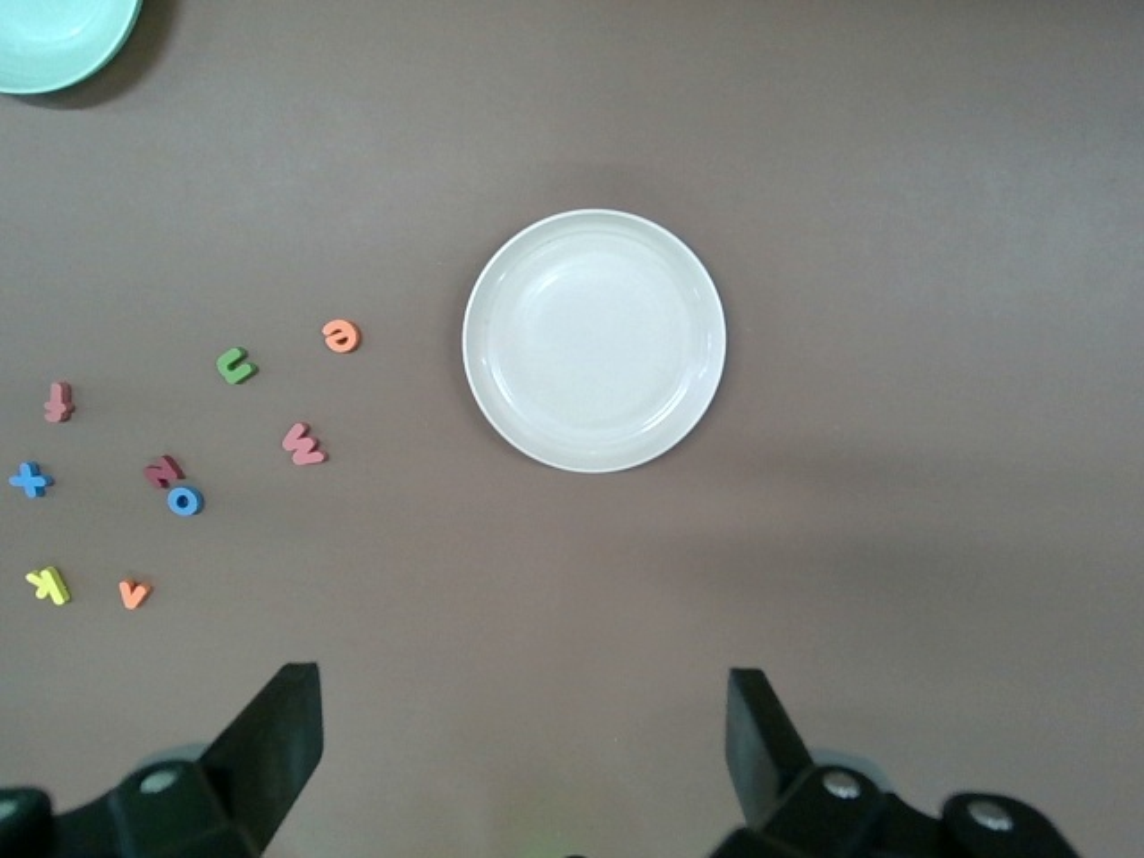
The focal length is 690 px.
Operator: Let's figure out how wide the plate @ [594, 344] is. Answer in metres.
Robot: Roughly 0.198 metres.
